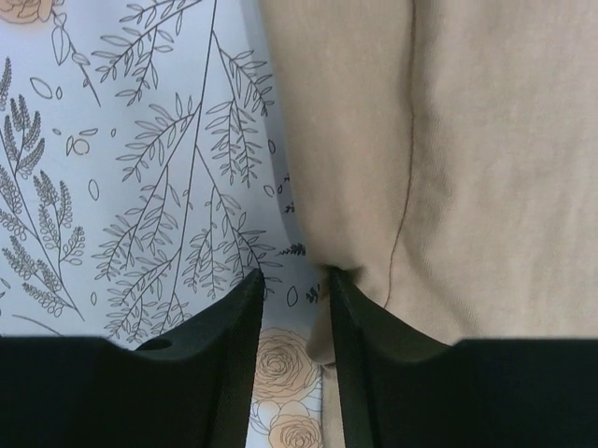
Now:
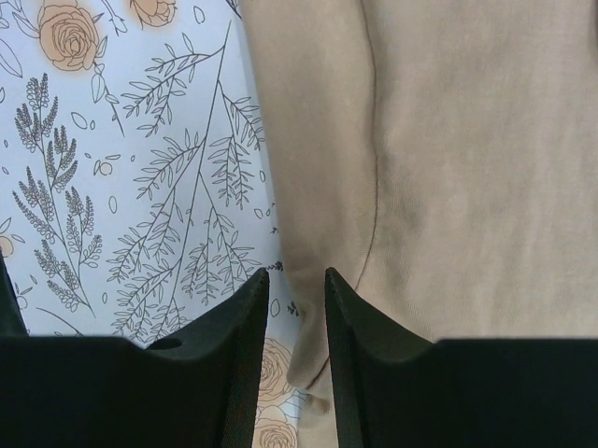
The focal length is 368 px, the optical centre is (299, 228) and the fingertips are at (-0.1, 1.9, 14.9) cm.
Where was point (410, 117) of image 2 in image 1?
[449, 66]
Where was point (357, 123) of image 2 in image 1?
[390, 76]
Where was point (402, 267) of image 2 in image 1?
[438, 243]
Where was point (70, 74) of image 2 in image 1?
[23, 27]
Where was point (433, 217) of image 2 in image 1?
[473, 185]
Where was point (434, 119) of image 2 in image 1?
[476, 69]
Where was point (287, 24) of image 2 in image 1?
out of view
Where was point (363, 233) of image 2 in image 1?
[393, 207]
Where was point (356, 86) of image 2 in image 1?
[391, 28]
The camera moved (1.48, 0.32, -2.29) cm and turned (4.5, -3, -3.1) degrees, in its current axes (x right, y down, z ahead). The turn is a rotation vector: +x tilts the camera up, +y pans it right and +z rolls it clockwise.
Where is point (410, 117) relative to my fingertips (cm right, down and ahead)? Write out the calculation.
Match in image 1: (449, 66)
Lens distortion: small
With the camera's turn undone = (449, 66) rotated by (-4.5, 3, 3.1) degrees = (475, 105)
Disparity in x = 475 - 410 = 65 px
Pixels from centre = 475 - 299 = 176 px
Depth = (focal length · move right - pixels from centre · move ahead) / disparity = (368 · 1.48 - 176 · (-2.29)) / 65 = (544.64 - (-403.04)) / 65 = 947.68 / 65 = 14.6 cm
Right of the camera = (x - centre x) · depth / focal length = (410 - 299) · 14.6 / 368 = 4.4 cm
Down from the camera = (y - centre y) · depth / focal length = (117 - 228) · 14.6 / 368 = -4.4 cm
From the fingertips = (right, down, depth) - fingertips = (4.4, -4.4, 14.6) - (-0.1, 1.9, 14.9) = (4.5, -6.3, -0.3) cm
Between the fingers? no
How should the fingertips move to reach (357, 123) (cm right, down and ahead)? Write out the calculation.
Match in image 1: (390, 76)
Lens distortion: small
With the camera's turn undone = (390, 76) rotated by (-4.5, 3, 3.1) degrees = (415, 112)
Disparity in x = 415 - 357 = 58 px
Pixels from centre = 415 - 299 = 116 px
Depth = (focal length · move right - pixels from centre · move ahead) / disparity = (368 · 1.48 - 116 · (-2.29)) / 58 = (544.64 - (-265.64)) / 58 = 810.28 / 58 = 14.0 cm
Right of the camera = (x - centre x) · depth / focal length = (357 - 299) · 14.0 / 368 = 2.2 cm
Down from the camera = (y - centre y) · depth / focal length = (123 - 228) · 14.0 / 368 = -4.0 cm
From the fingertips = (right, down, depth) - fingertips = (2.2, -4.0, 14.0) - (-0.1, 1.9, 14.9) = (2.3, -5.9, -0.9) cm
Between the fingers? no
